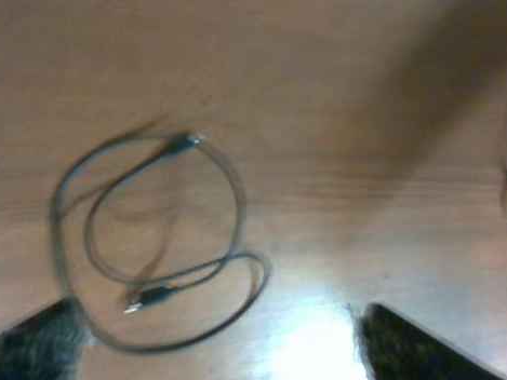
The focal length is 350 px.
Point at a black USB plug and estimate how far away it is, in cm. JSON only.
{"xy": [150, 297], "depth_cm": 31.0}
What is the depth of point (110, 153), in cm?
29.2
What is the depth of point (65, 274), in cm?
28.7
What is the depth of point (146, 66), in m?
0.30
